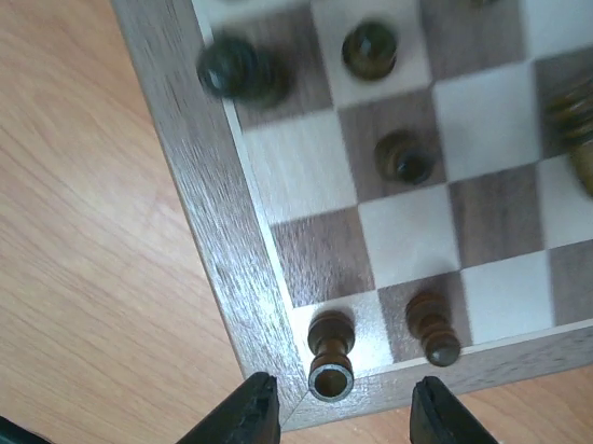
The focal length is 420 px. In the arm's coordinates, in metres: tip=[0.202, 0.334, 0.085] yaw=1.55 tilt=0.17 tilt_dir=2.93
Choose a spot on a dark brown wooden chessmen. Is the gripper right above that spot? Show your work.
Dark brown wooden chessmen: at (331, 330)
Spot straight below the gripper: (346, 293)
Error right in the picture ≈ -0.006 m
Error up in the picture ≈ -0.009 m
Picture right, in the arm's axes = (cos(yaw), sin(yaw)) = (cos(1.55), sin(1.55)) = (0.021, 1.000)
Picture up, in the arm's axes = (-sin(yaw), cos(yaw)) = (-1.000, 0.021)
Move = error right × picture right + error up × picture up = -0.006 × (0.021, 1.000) + (-0.009) × (-1.000, 0.021) = (0.009, -0.006) m
Target = tip + move = (0.202, 0.334) + (0.009, -0.006) = (0.211, 0.328) m
Distance to move = √(0.009² + (-0.006)²) = 0.011 m
Lined up (within 0.02 m)? 0.011 < 0.02, so yes
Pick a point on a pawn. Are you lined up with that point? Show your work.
Pawn: at (238, 72)
Spot straight below the gripper: (346, 293)
Error right in the picture ≈ -0.020 m
Error up in the picture ≈ 0.068 m
Picture right, in the arm's axes = (cos(yaw), sin(yaw)) = (cos(1.55), sin(1.55)) = (0.021, 1.000)
Picture up, in the arm's axes = (-sin(yaw), cos(yaw)) = (-1.000, 0.021)
Move = error right × picture right + error up × picture up = -0.020 × (0.021, 1.000) + 0.068 × (-1.000, 0.021) = (-0.068, -0.019) m
Target = tip + move = (0.202, 0.334) + (-0.068, -0.019) = (0.134, 0.315) m
Distance to move = √((-0.068)² + (-0.019)²) = 0.071 m
Lined up (within 0.02 m)? 0.071 ≥ 0.02, so no
